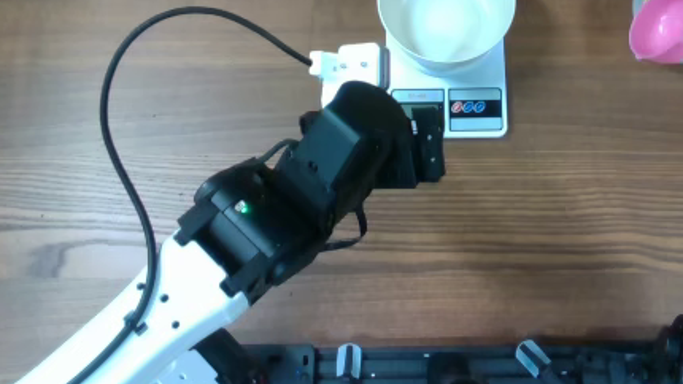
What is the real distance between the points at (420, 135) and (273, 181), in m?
0.154
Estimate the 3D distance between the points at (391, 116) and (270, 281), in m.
0.142
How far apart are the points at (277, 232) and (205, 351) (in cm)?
26.5
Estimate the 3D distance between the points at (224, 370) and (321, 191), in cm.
26.9
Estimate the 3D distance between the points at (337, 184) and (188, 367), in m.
0.263
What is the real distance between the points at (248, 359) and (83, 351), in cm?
29.1
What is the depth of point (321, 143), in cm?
50.2
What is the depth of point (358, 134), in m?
0.490
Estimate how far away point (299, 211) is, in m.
0.526
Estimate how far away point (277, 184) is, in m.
0.531
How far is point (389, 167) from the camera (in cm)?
63.5
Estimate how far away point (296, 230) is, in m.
0.488
